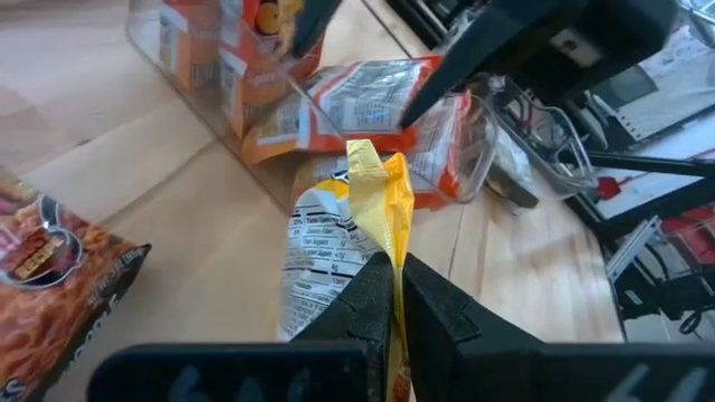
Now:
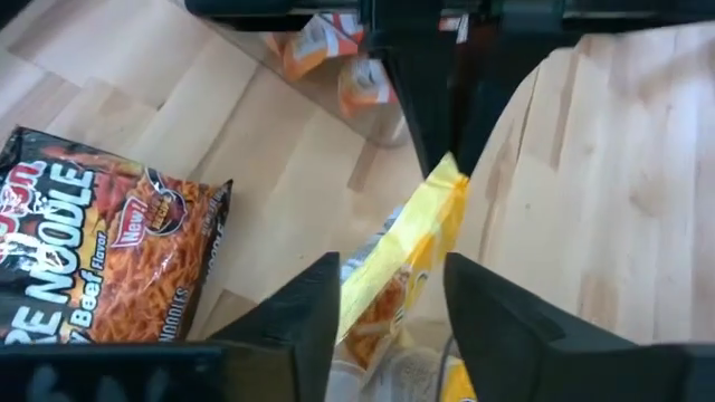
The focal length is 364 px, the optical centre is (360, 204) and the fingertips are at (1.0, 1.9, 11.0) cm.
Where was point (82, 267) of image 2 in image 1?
out of view
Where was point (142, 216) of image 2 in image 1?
[5, 254]
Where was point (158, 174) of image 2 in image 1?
[56, 207]
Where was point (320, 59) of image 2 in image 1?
[285, 149]
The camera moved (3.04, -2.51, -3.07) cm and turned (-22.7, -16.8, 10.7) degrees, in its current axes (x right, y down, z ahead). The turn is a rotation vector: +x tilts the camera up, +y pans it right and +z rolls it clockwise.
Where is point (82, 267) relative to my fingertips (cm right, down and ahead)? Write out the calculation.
Match in image 1: out of view, so can't triangulate
Depth ≈ 16.8 cm
Right of the camera ≈ -13.1 cm
Down from the camera ≈ 2.9 cm
Offset = (right, down, depth) - fingertips = (-13.1, 2.9, 16.8) - (1.0, 1.9, 11.0) = (-14.1, 1.0, 5.8) cm
Between the fingers? no
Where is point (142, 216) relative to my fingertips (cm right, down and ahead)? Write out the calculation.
Match in image 1: (5, 254)
Lens distortion: small
Without the rotation = (5, 254) rotated by (22.7, 16.8, -10.7) degrees = (171, 156)
Disparity in y = 156 - 216 = -60 px
Pixels from centre = 156 - 204 = -48 px
Depth = (focal length * move down - pixels from centre * move ahead) / disparity = (364 * (-2.51) - (-48) * (-3.07)) / (-60) = (-913.64 - 147.36) / (-60) = -1061 / (-60) = 17.7 cm
Right of the camera = (x - centre x) * depth / focal length = (142 - 360) * 17.7 / 364 = -10.6 cm
Down from the camera = (y - centre y) * depth / focal length = (216 - 204) * 17.7 / 364 = 0.6 cm
Offset = (right, down, depth) - fingertips = (-10.6, 0.6, 17.7) - (1.0, 1.9, 11.0) = (-11.6, -1.3, 6.7) cm
Between the fingers? no
